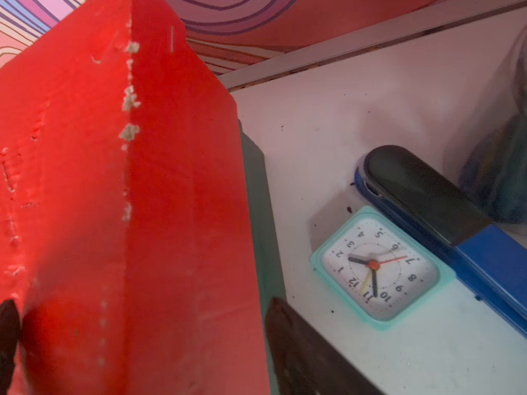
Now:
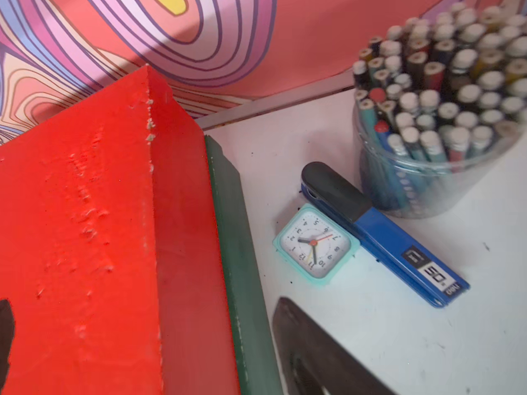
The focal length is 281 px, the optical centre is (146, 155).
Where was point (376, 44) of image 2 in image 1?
out of view
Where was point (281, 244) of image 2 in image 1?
[322, 261]
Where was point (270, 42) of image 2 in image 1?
out of view
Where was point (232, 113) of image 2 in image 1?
[255, 71]
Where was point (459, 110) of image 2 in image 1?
out of view
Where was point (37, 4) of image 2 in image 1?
out of view
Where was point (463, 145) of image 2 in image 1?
out of view
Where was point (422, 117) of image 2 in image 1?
out of view
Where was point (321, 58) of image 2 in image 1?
out of view
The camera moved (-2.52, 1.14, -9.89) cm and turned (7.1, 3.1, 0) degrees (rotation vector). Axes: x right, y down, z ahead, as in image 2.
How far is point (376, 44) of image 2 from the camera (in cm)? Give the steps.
Same point in image 1: out of view, so can't triangulate
Depth by eye ~ 18.2 cm
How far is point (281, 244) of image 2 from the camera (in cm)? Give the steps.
Same point in image 1: (322, 261)
Lens distortion: small, but non-square pixels can throw off triangulation
Depth by eye ~ 31.3 cm
